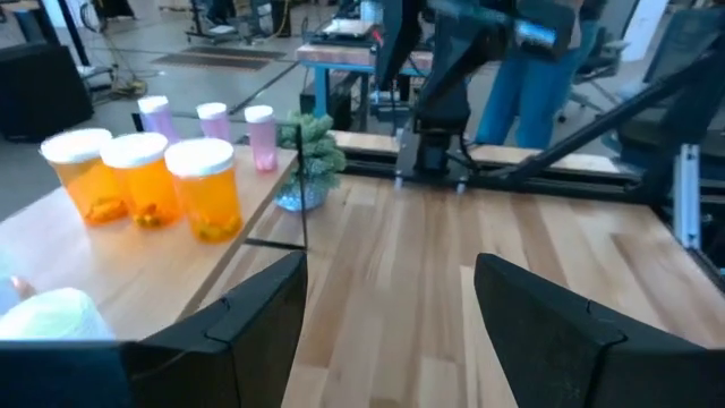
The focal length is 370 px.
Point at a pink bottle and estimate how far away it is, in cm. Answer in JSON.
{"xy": [257, 113], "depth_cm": 35.3}
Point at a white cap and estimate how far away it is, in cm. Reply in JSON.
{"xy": [199, 158], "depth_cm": 25.6}
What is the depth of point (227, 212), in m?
0.281
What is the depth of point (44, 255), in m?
0.268
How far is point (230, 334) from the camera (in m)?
0.060
